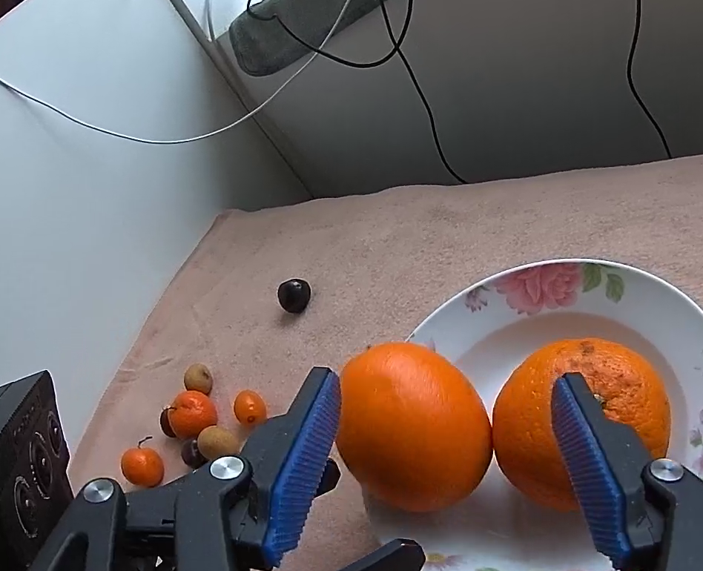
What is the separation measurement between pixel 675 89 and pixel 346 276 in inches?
13.45

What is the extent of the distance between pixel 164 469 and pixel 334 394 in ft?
0.973

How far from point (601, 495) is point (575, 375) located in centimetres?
4.0

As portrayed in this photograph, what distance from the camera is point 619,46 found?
308 mm

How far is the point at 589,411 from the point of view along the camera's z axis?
91 mm

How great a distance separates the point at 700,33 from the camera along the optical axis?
0.258 metres

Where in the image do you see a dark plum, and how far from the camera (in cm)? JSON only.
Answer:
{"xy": [293, 295], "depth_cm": 36.4}

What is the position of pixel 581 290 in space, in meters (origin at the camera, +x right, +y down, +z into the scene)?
(0.116, 0.003, 0.212)

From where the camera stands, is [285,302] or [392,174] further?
[392,174]

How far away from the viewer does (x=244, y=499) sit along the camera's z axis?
79 mm

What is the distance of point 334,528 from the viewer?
0.230m

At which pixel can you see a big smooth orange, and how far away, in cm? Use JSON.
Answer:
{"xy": [414, 426], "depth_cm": 16.7}

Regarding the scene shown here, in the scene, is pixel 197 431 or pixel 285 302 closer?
pixel 197 431

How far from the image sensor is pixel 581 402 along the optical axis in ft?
0.311

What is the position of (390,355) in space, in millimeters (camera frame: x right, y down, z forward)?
(16, 29, 187)

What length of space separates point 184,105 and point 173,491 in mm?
554

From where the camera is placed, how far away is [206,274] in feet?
1.655

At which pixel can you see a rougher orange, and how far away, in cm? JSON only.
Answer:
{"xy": [618, 389], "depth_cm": 13.9}

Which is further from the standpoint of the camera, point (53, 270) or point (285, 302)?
point (53, 270)

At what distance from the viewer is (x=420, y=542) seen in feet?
0.591
